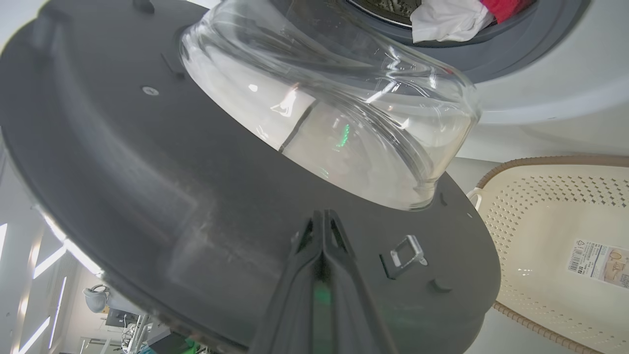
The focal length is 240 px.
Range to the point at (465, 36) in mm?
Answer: 320mm
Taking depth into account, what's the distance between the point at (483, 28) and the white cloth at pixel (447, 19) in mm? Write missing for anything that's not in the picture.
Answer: 49mm
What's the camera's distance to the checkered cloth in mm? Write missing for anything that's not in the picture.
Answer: missing
